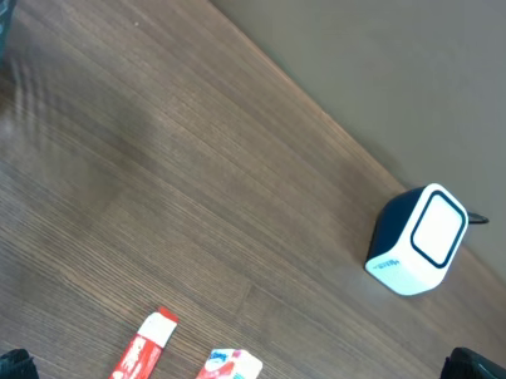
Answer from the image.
### Sweeping your eyes across from the right edge, would the white barcode scanner be seen before or after the midpoint?
before

### Swinging the camera right or left would put the white barcode scanner farther from the centre of view. Which is it?
left

